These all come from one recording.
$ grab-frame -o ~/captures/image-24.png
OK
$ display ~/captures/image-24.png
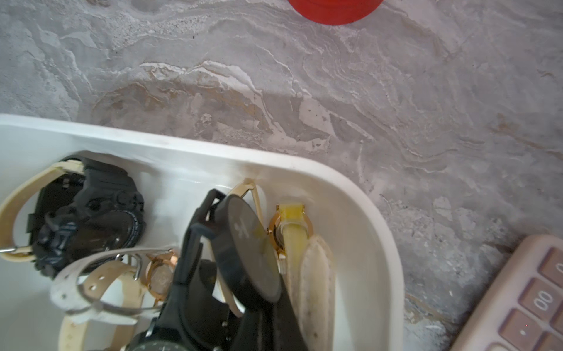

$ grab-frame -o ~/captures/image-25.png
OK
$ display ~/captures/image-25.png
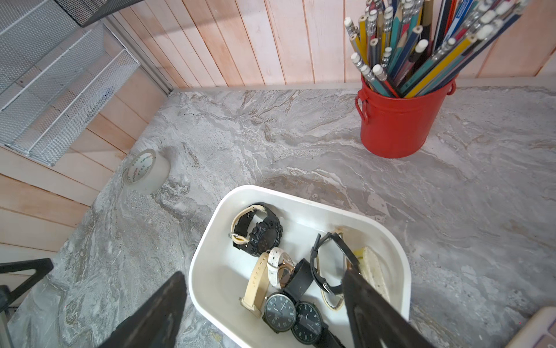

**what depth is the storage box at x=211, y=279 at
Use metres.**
0.292 m

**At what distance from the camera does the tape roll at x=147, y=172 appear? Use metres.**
0.456 m

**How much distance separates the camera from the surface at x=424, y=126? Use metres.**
0.249 m

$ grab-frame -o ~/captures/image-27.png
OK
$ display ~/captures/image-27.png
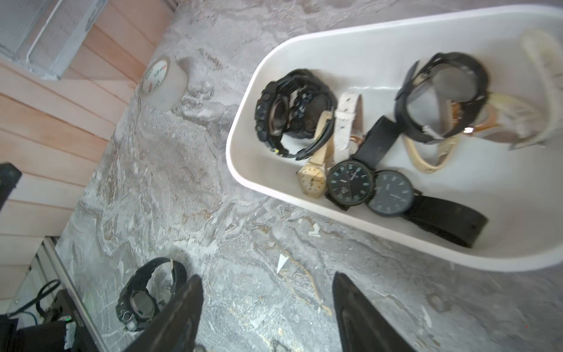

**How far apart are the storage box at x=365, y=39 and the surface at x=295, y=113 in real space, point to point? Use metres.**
0.090 m

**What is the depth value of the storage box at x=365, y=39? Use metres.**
0.187 m

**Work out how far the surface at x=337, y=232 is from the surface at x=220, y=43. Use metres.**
0.419 m

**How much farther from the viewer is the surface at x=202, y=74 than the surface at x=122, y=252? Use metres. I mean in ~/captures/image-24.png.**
0.048 m

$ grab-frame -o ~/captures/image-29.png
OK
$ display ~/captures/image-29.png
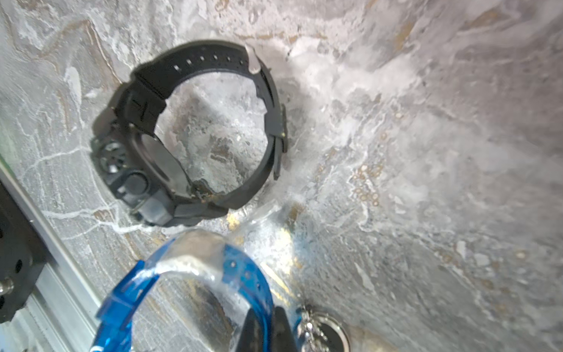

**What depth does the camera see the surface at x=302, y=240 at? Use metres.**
0.121 m

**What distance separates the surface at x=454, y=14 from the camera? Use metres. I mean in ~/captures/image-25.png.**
0.200 m

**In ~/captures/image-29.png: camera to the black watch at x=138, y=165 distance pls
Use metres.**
0.092 m

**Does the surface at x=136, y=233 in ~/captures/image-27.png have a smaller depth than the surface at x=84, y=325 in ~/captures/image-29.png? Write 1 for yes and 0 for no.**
0

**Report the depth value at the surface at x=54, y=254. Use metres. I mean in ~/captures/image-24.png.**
0.108 m

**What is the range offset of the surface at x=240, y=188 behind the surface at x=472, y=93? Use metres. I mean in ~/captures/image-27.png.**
0.131 m

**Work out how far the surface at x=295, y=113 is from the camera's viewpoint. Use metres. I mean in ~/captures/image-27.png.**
0.209 m

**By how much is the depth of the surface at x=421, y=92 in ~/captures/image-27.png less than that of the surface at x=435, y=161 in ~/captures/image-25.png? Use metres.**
0.095 m

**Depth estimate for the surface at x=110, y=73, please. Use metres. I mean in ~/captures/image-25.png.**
0.533 m

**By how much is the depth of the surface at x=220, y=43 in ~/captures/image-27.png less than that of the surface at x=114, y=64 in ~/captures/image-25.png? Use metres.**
0.125 m

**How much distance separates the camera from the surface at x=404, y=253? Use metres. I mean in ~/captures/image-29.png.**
0.109 m

